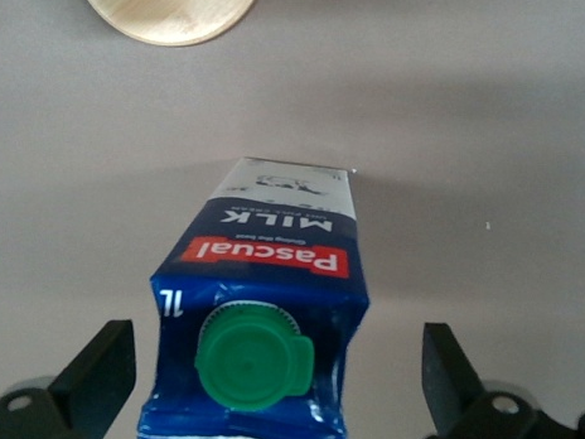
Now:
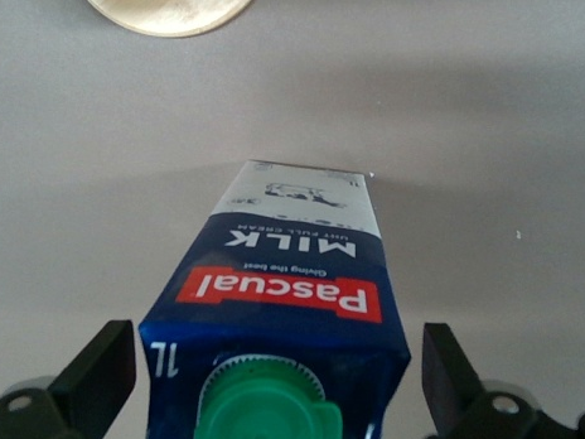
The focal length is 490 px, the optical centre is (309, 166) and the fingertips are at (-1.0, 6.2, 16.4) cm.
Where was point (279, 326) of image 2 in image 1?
[264, 279]
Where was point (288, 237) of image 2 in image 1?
[274, 216]
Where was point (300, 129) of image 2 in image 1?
[289, 129]
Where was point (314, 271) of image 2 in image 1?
[295, 241]
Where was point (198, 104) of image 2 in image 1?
[197, 106]
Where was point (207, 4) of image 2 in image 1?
[205, 16]
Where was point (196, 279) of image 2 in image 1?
[196, 245]
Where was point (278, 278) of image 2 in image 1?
[264, 245]
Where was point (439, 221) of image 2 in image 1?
[415, 213]
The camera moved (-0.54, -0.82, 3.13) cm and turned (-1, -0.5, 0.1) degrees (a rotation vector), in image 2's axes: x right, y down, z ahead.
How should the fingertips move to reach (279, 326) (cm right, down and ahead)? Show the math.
In image 1: (264, 279)
Lens distortion: small
With the camera's turn undone = (264, 279) rotated by (1, 0.5, -0.1) degrees = (269, 270)
Parallax in y = 270 − 326 = -56 px
Pixels from centre = 270 − 166 = 104 px
Depth = (focal length × move down − pixels from centre × move ahead) ÷ parallax = (490 × (-0.82) − 104 × 3.13) ÷ (-56) = (-401.8 − 325.52) ÷ (-56) = -727.32 ÷ (-56) = 13.0 cm
Right of the camera = (x − centre x) × depth ÷ focal length = (279 − 309) × 13.0 ÷ 490 = -0.8 cm
Down from the camera = (y − centre y) × depth ÷ focal length = (326 − 166) × 13.0 ÷ 490 = 4.2 cm
From the fingertips = (right, down, depth) − fingertips = (-0.8, 4.2, 13.0) − (-1.0, 6.2, 16.4) = (0.2, -2.0, -3.4) cm
If I closed now, would that point be between the fingertips? no
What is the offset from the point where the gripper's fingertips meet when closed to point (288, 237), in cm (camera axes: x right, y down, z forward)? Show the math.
In image 1: (274, 216)
Lens distortion: small
With the camera's turn undone = (274, 216) rotated by (1, 0.5, -0.1) degrees = (278, 207)
Parallax in y = 207 − 237 = -30 px
Pixels from centre = 207 − 166 = 41 px
Depth = (focal length × move down − pixels from centre × move ahead) ÷ parallax = (490 × (-0.82) − 41 × 3.13) ÷ (-30) = (-401.8 − 128.33) ÷ (-30) = -530.13 ÷ (-30) = 17.7 cm
Right of the camera = (x − centre x) × depth ÷ focal length = (288 − 309) × 17.7 ÷ 490 = -0.8 cm
Down from the camera = (y − centre y) × depth ÷ focal length = (237 − 166) × 17.7 ÷ 490 = 2.6 cm
From the fingertips = (right, down, depth) − fingertips = (-0.8, 2.6, 17.7) − (-1.0, 6.2, 16.4) = (0.2, -3.6, 1.3) cm
If I closed now, would that point be between the fingertips? no
